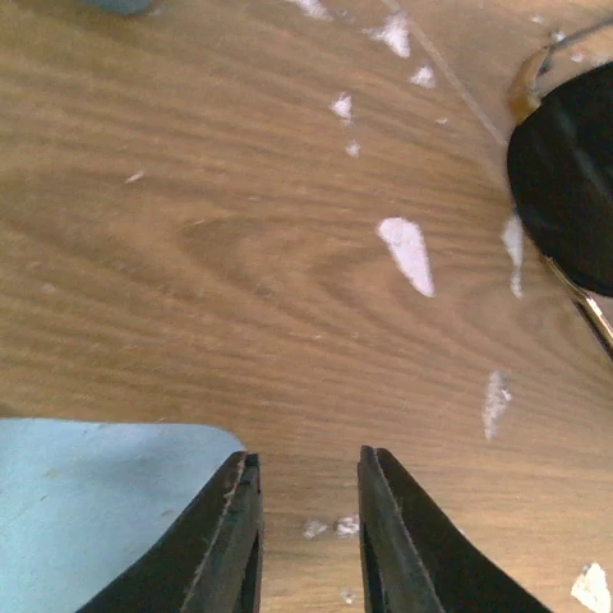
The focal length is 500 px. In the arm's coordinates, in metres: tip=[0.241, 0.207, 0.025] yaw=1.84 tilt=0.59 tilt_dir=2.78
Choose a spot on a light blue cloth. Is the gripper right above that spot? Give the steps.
Light blue cloth: pixel (23, 514)
Going straight down, the gripper lands at: (284, 457)
Gap right in the picture ≈ -0.051 m
Gap up in the picture ≈ -0.006 m
Picture right, in the arm's axes = (cos(yaw), sin(yaw)) = (cos(1.84), sin(1.84)) = (-0.266, 0.964)
Picture up, in the arm's axes = (-sin(yaw), cos(yaw)) = (-0.964, -0.266)
Move = gap right × picture right + gap up × picture up = -0.051 × (-0.266, 0.964) + (-0.006) × (-0.964, -0.266) = (0.019, -0.048) m
Goal = tip + move = (0.241, 0.207) + (0.019, -0.048) = (0.260, 0.159) m
Distance to move = √(0.019² + (-0.048)²) = 0.052 m
Lined up (within 0.02 m)? 0.052 ≥ 0.02, so no
